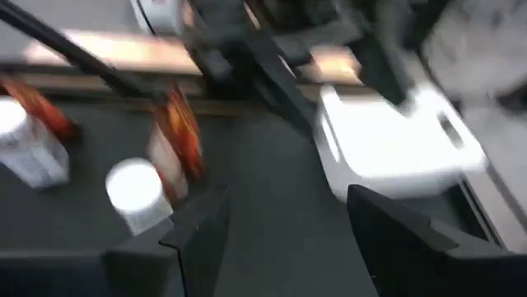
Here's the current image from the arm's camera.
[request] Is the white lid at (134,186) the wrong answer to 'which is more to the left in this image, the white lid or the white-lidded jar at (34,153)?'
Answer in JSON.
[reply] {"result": "yes"}
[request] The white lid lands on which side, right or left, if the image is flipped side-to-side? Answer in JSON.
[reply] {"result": "right"}
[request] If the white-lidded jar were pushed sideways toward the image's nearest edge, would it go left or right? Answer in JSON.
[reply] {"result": "left"}
